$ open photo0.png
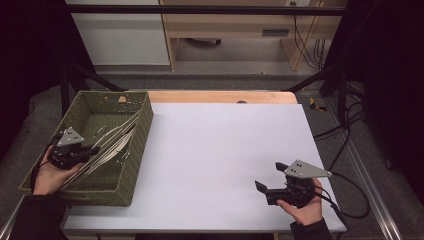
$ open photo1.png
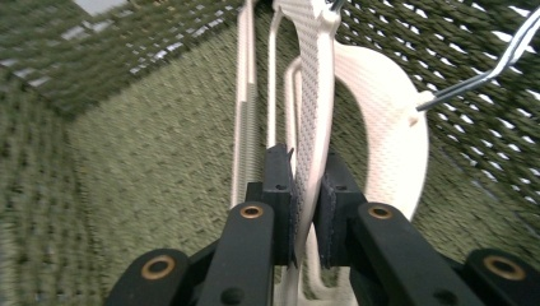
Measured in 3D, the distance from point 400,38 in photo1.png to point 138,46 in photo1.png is 231 millimetres.
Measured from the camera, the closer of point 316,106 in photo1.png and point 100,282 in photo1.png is point 316,106 in photo1.png.
